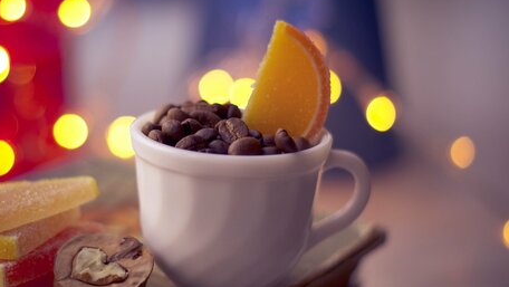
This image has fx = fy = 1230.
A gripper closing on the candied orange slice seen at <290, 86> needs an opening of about 1 inch.
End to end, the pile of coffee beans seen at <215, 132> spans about 2 inches.
